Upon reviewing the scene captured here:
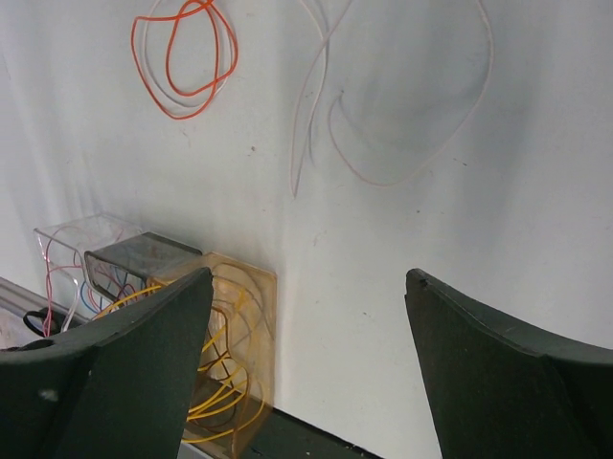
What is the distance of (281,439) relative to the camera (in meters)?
0.36

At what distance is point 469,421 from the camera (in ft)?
0.29

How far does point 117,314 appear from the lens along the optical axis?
0.313ft

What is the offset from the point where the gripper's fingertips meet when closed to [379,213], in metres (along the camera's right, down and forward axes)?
(0.049, -0.026, 0.092)

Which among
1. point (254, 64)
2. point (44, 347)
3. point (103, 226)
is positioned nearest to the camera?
point (44, 347)

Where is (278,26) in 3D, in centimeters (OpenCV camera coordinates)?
(-1.8, -12.8, 23.6)

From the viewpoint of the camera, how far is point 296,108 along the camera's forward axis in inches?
9.73

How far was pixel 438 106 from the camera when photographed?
8.03 inches

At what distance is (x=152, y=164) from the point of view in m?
0.34

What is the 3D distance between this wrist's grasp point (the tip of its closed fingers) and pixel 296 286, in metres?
0.15

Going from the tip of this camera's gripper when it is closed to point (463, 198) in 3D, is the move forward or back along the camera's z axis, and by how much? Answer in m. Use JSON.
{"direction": "forward", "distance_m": 0.063}

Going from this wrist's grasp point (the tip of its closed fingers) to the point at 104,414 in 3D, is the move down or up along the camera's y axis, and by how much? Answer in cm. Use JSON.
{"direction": "down", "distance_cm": 2.0}

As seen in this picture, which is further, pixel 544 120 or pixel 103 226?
pixel 103 226

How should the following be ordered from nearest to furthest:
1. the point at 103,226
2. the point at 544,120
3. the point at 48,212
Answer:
the point at 544,120 → the point at 103,226 → the point at 48,212

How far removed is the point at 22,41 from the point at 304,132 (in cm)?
33.9

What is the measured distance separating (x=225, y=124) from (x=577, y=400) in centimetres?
27.0

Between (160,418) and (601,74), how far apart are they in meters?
0.22

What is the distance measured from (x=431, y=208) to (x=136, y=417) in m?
0.19

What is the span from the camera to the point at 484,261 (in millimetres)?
218

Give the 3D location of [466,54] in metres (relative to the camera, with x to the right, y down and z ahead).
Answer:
(0.083, -0.089, 0.189)

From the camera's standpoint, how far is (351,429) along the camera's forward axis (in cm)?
31.7

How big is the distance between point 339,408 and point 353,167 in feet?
0.68

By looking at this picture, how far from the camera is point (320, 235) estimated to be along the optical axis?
0.885 feet

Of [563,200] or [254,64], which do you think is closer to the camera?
[563,200]

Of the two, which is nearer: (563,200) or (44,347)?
(44,347)

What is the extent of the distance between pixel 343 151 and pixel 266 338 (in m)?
0.18

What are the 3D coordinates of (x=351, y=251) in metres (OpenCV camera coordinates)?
(0.032, 0.016, 0.261)
